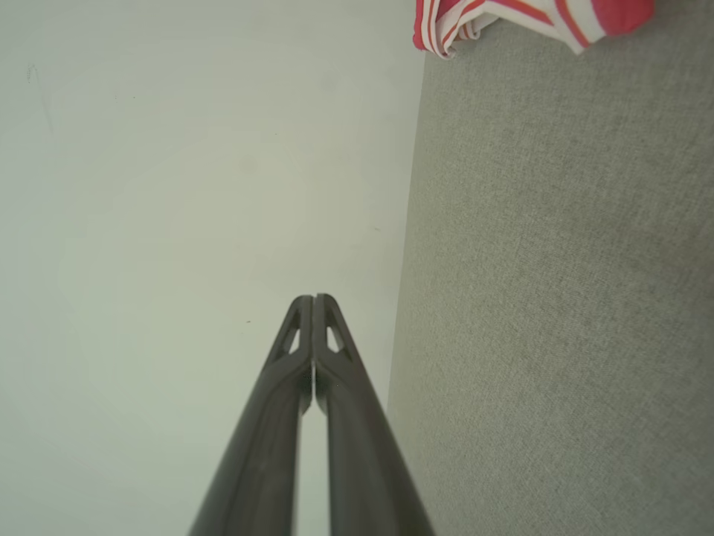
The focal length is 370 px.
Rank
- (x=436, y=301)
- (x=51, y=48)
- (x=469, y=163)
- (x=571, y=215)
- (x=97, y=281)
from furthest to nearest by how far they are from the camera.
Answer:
(x=97, y=281)
(x=51, y=48)
(x=436, y=301)
(x=469, y=163)
(x=571, y=215)

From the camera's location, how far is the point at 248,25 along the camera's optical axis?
450 mm

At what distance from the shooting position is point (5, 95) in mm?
419

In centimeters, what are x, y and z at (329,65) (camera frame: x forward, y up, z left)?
(48.0, 25.5, 3.6)

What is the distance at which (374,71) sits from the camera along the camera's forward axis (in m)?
0.490

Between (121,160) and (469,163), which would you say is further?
(121,160)

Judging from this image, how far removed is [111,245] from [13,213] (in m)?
0.131

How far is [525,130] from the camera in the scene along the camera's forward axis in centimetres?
22.8

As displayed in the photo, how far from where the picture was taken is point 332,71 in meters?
0.482

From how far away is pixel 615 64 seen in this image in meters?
0.168

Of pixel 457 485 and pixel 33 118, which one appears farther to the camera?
pixel 33 118

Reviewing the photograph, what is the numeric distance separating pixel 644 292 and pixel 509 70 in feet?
0.548

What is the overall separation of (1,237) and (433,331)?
0.581m

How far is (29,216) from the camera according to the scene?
1.505ft

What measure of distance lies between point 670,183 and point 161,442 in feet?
2.310

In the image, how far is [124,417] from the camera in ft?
1.801

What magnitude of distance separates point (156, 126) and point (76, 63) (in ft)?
0.373

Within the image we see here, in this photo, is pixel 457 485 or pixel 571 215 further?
pixel 457 485

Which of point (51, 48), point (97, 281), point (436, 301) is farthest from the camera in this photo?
point (97, 281)

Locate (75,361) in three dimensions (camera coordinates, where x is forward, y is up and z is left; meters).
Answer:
(0.515, -0.143, 0.434)

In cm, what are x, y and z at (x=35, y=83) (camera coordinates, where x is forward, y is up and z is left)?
(42.3, 22.9, 39.5)

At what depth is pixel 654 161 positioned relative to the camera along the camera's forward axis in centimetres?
15.0

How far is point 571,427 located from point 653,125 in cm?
14.0
